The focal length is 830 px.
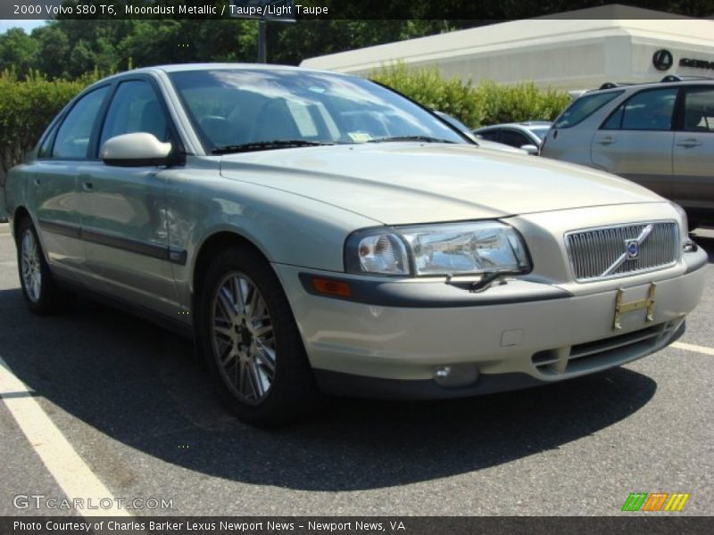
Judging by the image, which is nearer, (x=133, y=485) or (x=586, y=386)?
(x=133, y=485)

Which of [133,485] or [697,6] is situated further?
[697,6]

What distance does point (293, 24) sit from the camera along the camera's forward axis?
211ft

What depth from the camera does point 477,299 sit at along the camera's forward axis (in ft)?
9.62

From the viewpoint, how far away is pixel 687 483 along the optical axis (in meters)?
2.91

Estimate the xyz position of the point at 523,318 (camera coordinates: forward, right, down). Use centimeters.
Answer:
(298, 60, 18)

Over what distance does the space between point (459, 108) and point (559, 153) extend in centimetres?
1378

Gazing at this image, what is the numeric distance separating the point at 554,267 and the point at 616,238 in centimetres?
38

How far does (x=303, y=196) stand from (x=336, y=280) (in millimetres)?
450

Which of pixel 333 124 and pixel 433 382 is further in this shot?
pixel 333 124

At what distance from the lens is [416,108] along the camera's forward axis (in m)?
5.04

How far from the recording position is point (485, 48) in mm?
37031

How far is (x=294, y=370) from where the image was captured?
3.27 meters

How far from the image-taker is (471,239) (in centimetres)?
304

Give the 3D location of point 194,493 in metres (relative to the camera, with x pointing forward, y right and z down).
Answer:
(2.97, -0.58, 0.81)

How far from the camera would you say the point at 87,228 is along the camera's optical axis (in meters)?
4.84

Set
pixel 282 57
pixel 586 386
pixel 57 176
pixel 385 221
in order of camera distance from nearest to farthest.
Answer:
1. pixel 385 221
2. pixel 586 386
3. pixel 57 176
4. pixel 282 57

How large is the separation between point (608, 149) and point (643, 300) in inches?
230

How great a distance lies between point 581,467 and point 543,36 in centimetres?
3486

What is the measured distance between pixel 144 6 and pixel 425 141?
264 feet

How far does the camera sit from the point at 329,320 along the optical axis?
10.1ft

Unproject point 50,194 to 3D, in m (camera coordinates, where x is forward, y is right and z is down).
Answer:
(5.41, -2.00, -0.47)

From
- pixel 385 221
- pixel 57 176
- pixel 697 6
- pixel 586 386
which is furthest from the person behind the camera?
pixel 697 6
